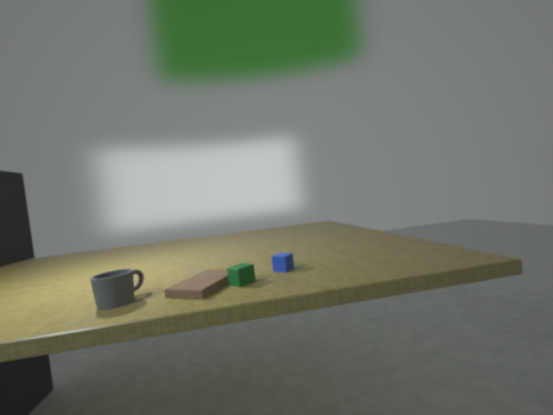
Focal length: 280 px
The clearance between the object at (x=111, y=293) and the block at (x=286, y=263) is 0.275 m.
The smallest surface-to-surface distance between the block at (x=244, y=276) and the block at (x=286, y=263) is 0.067 m.
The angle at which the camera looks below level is 2°.
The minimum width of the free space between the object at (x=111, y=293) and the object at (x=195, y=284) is 0.062 m.
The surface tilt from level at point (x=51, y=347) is 90°.
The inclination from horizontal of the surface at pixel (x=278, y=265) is 90°.
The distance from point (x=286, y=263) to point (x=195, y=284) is 0.196 m.
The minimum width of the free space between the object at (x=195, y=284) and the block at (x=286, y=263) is 0.077 m.
